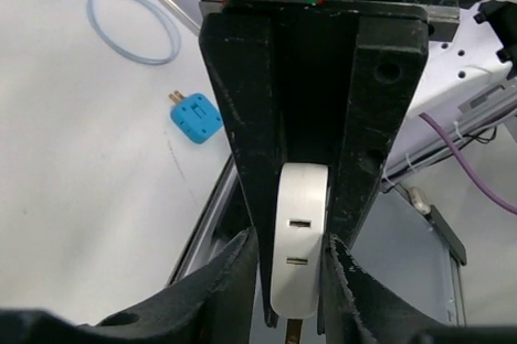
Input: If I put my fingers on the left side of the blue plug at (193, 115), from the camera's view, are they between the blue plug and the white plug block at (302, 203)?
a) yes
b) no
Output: b)
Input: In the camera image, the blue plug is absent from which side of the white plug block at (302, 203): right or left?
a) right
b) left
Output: a)
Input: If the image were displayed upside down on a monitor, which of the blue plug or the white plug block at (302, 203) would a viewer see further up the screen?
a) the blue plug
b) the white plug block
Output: b)
